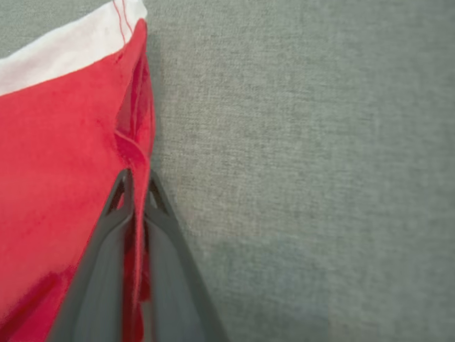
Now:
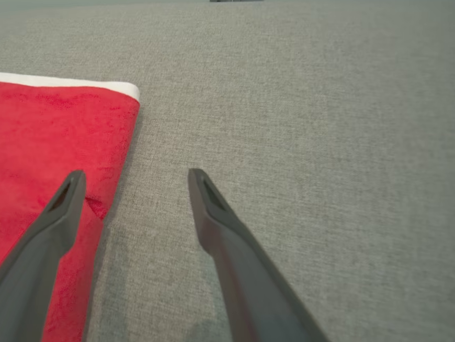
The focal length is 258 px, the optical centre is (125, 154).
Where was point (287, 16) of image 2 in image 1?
out of view
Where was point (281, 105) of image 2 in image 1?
[224, 116]
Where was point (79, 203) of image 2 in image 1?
moved
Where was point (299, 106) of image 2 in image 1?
[250, 118]
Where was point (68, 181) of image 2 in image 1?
on the gripper
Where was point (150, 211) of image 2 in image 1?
hidden
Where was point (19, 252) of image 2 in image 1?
on the gripper
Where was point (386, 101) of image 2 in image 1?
[392, 101]
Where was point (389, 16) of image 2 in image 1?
out of view
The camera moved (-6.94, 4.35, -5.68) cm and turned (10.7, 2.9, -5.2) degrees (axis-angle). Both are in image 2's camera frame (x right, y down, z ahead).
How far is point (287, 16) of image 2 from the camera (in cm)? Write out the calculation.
In image 1: out of view, so can't triangulate
Estimated depth ≈ 24.5 cm
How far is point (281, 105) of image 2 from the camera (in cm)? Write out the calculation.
In image 1: (224, 116)
Lens distortion: small
Corrected for the turn = (224, 116) rotated by (-10.7, -2.9, 5.2) degrees = (209, 173)
Parallax in x = 209 - 281 = -72 px
Pixels from centre = 209 - 125 = 84 px
Depth = (focal length × move right - pixels from centre × move ahead) / parallax = (258 × (-6.94) - 84 × (-5.68)) / (-72) = (-1790.52 - (-477.12)) / (-72) = -1313.4 / (-72) = 18.2 cm
